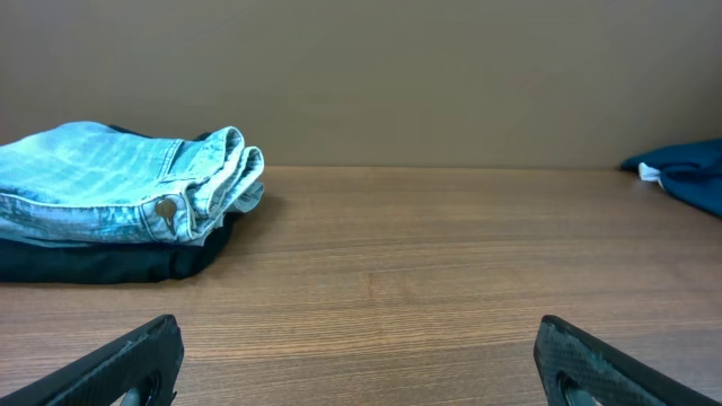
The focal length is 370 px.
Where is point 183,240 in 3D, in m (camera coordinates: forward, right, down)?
(0.343, -0.167, 0.034)

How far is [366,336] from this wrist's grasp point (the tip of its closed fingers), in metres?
0.235

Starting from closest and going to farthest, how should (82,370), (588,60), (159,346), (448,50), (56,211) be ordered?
(82,370)
(159,346)
(56,211)
(448,50)
(588,60)

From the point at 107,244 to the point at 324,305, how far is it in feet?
0.690

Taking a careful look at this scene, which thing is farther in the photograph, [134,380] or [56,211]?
[56,211]

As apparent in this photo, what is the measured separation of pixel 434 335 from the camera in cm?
32.3

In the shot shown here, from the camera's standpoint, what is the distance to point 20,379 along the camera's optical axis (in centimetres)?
25.8

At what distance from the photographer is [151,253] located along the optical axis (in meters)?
0.337

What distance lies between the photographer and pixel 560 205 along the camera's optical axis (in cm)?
56.4

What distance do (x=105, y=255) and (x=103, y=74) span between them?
319mm

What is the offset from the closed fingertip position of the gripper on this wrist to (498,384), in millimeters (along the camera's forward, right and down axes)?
(190, 108, 107)

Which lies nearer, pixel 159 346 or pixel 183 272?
pixel 159 346

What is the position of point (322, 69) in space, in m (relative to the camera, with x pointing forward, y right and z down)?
(0.544, -0.059, -0.201)

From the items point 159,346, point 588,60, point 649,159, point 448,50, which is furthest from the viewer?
point 649,159

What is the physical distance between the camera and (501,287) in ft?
1.269

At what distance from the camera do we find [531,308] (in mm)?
361

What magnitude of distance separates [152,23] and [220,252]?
13.08 inches

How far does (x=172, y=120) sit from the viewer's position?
1.821 ft

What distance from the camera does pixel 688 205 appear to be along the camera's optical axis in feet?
1.973

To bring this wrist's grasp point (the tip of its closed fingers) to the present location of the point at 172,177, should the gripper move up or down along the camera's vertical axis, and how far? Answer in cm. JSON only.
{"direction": "up", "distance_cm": 6.3}

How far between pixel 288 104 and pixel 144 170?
0.736 feet

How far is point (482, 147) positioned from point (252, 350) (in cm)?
52.1

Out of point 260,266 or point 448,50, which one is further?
point 448,50

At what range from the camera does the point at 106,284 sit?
344mm

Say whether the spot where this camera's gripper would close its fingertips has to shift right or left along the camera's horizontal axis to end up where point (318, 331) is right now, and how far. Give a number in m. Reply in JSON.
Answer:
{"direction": "left", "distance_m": 0.036}

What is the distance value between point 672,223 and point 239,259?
2.019 feet

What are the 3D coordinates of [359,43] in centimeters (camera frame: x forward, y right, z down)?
(53.2, -0.3, -23.4)
